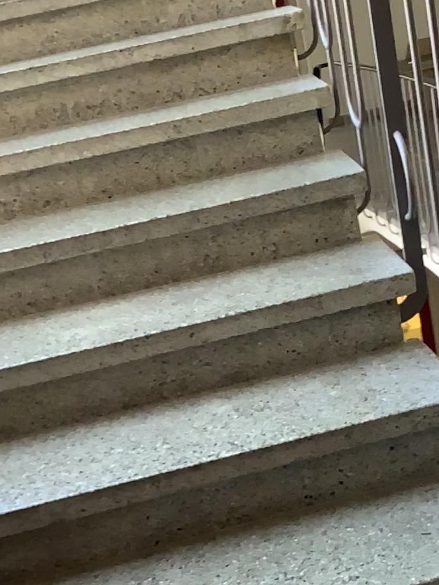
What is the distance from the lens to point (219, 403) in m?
2.06

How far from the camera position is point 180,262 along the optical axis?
7.67 feet

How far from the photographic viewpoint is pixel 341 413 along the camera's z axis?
73.6 inches

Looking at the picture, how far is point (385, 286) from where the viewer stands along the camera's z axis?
2.13 m

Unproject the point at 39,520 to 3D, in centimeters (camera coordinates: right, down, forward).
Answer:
(-32, 40, 183)

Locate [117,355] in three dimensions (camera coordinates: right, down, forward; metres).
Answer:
(-0.20, 0.13, 2.08)

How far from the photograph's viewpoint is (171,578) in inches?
69.1

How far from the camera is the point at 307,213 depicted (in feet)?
7.74

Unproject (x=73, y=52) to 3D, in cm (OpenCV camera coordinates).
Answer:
(-39, -64, 293)

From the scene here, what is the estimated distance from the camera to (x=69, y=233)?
238 centimetres

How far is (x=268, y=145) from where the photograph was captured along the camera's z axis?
2610 mm

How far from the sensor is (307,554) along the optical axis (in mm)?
1734
